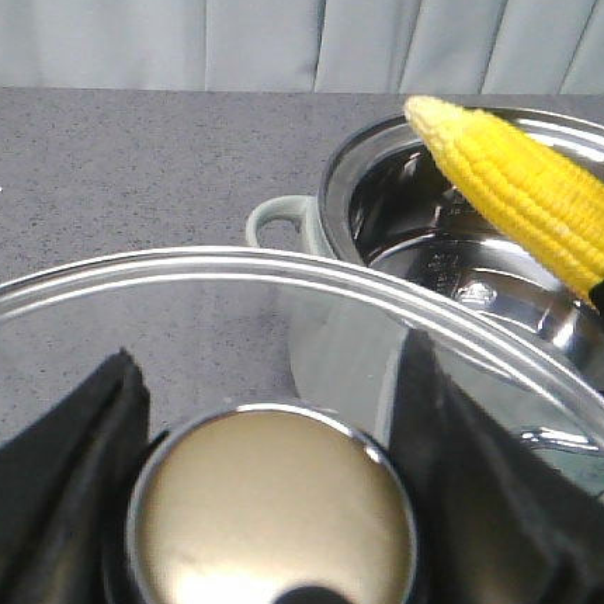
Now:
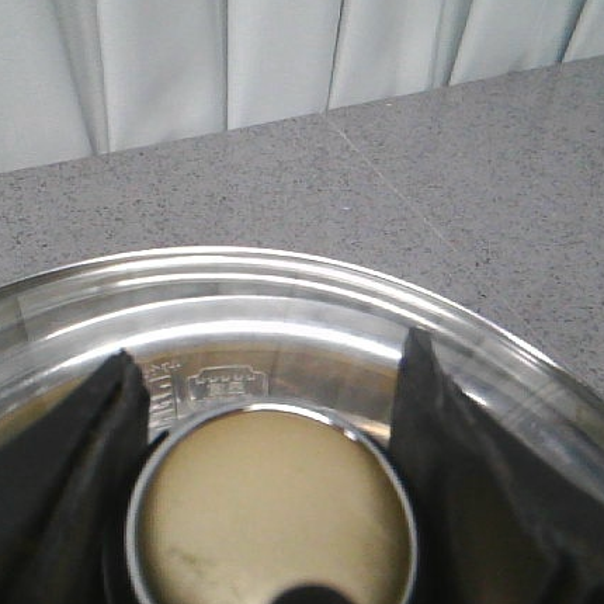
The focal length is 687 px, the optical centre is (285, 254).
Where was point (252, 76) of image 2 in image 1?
[510, 56]
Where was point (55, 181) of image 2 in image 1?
[363, 103]
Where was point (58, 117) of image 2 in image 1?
[376, 61]
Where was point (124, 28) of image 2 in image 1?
[436, 7]
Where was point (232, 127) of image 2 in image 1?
[485, 92]
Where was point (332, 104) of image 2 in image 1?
[562, 90]
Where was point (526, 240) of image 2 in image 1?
out of view
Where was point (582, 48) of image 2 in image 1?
out of view
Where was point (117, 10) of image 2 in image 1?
out of view
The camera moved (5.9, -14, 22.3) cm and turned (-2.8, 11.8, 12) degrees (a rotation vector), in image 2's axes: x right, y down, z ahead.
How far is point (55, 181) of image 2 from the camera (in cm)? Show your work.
Match in image 1: (363, 103)
Lens distortion: small
Corrected for the turn = (363, 103) rotated by (2.8, -11.8, -12) degrees = (185, 69)
Disparity in x = 185 − 55 = 130 px
Pixels from centre = 185 − 285 = -100 px
Depth = (focal length × move right − pixels from centre × move ahead) / disparity = (687 × 5.9 − (-100) × 22.3) / 130 = (4053.3 − (-2230)) / 130 = 6283.3 / 130 = 48.3 cm
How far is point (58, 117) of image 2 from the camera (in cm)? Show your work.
Match in image 1: (376, 61)
Lens distortion: small
Corrected for the turn = (376, 61) rotated by (2.8, -11.8, -12) degrees = (189, 24)
Disparity in x = 189 − 58 = 131 px
Pixels from centre = 189 − 285 = -96 px
Depth = (focal length × move right − pixels from centre × move ahead) / disparity = (687 × 5.9 − (-96) × 22.3) / 131 = (4053.3 − (-2140.8)) / 131 = 6194.1 / 131 = 47.3 cm
